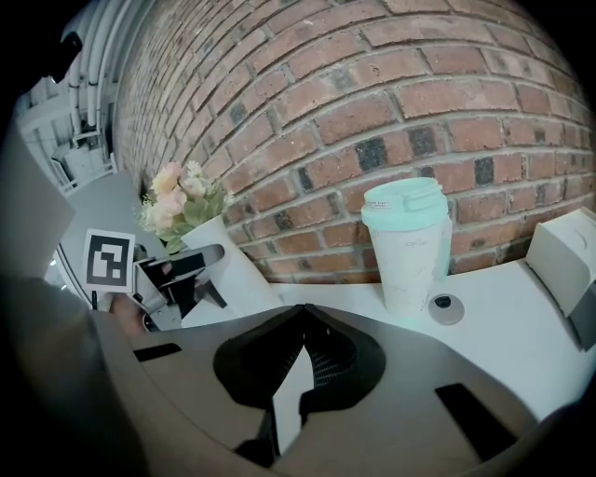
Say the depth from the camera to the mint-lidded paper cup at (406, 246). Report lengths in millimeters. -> 111 mm
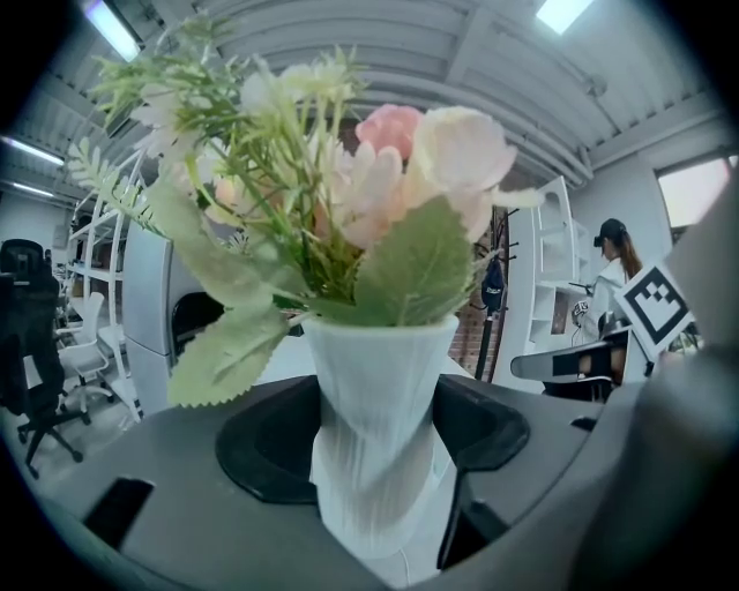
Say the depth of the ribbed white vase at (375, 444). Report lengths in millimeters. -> 66 mm
